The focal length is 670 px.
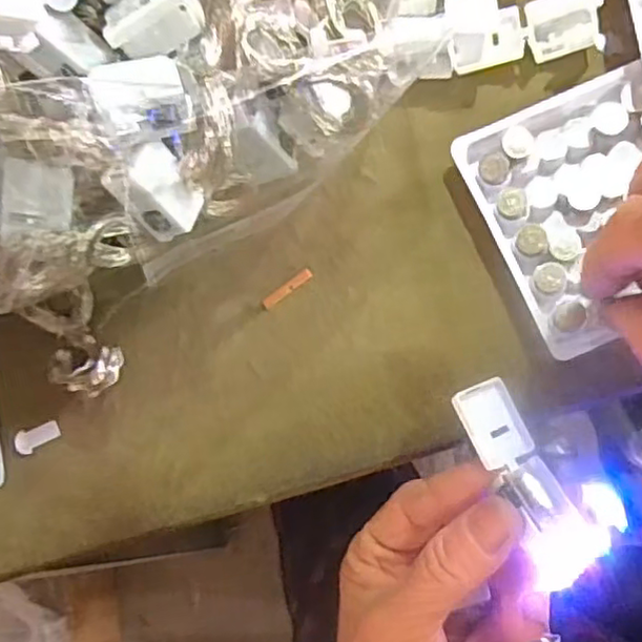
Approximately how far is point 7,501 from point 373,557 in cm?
14.1

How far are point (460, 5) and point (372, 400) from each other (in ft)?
0.525

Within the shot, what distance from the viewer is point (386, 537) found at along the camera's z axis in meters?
0.243

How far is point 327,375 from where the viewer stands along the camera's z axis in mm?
253

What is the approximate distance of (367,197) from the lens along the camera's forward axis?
0.898 feet

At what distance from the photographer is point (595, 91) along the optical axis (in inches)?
10.51

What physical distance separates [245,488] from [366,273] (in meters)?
0.093

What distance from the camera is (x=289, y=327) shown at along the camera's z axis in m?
0.263

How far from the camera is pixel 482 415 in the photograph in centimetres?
21.4

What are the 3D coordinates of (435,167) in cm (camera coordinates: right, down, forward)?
(4.7, -5.6, 27.1)

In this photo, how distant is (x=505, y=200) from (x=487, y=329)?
0.049 metres

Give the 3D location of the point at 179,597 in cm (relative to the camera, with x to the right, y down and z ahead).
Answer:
(-19.4, 39.3, 91.7)

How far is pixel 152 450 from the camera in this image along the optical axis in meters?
0.258

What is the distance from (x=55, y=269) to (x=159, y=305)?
52 mm

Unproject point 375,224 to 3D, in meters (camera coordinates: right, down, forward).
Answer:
(0.023, -0.034, 0.270)

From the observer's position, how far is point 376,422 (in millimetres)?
244

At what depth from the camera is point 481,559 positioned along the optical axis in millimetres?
198
